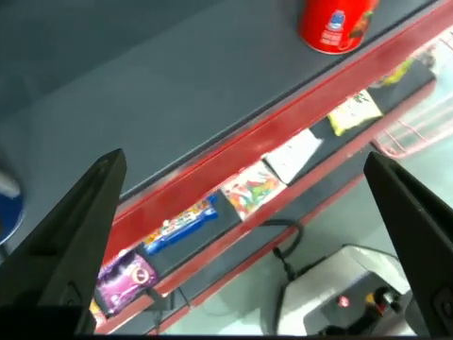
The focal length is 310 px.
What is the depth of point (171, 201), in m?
0.277
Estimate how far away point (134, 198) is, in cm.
25.8
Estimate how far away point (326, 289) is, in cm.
89.4
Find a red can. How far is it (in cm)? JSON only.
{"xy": [336, 19], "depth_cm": 28.0}
